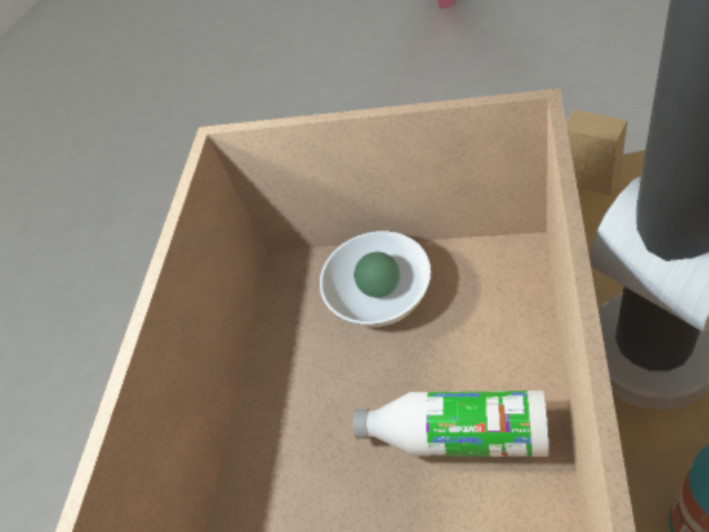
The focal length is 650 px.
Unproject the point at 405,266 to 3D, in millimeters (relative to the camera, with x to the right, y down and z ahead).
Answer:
(64, 0, 819)

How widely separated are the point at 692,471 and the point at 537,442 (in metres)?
0.144

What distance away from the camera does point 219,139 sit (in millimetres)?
739

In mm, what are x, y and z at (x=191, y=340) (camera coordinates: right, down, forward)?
(-168, 76, 678)

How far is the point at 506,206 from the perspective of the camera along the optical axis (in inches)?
31.00

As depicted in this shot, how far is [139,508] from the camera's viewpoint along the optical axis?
1.880 ft

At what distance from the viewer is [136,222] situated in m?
2.412

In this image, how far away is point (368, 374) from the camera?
75.6 centimetres

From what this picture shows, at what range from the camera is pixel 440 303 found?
0.791m

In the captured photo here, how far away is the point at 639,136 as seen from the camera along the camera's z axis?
2135 millimetres

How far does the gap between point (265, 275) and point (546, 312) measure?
1.197 ft

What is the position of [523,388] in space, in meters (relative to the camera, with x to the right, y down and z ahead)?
(0.182, 0.130, 0.706)

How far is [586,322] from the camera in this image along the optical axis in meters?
0.496

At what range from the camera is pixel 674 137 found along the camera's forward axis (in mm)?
425
